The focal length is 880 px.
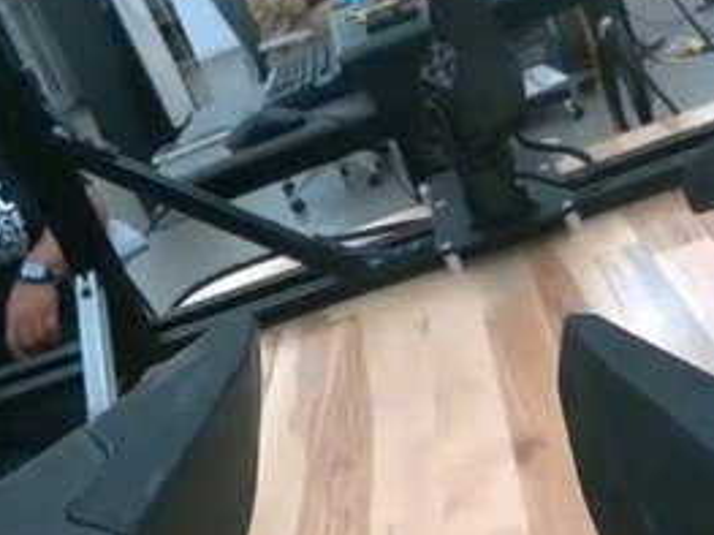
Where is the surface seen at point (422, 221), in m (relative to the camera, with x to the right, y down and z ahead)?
(0.060, -0.044, 0.826)

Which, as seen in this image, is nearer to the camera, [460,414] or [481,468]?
[481,468]

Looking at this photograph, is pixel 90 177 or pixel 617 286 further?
pixel 90 177

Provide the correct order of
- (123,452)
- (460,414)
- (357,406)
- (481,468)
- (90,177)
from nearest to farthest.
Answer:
(123,452), (481,468), (460,414), (357,406), (90,177)

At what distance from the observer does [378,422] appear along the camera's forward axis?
0.60 m

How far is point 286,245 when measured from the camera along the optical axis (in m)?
0.78

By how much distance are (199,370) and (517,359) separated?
52.8 cm

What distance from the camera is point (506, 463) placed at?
508 millimetres

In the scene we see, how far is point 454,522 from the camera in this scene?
48.1cm

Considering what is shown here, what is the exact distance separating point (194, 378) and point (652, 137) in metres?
0.82

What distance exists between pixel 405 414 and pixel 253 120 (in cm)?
74.4

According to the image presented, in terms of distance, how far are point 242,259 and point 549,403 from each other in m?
0.43

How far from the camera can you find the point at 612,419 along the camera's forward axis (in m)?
0.09

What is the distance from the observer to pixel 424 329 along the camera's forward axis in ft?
2.26

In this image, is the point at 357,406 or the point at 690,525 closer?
the point at 690,525

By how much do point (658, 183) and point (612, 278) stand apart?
0.477 feet

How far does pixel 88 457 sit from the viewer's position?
0.232 ft

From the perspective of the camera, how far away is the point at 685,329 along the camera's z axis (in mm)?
560

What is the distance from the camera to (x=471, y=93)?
0.70 meters

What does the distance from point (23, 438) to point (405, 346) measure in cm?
40.8

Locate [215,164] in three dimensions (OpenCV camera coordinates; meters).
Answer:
(-0.196, -0.143, 1.206)

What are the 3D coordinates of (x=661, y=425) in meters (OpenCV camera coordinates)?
(0.027, 0.014, 0.082)

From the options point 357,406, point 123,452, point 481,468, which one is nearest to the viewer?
point 123,452
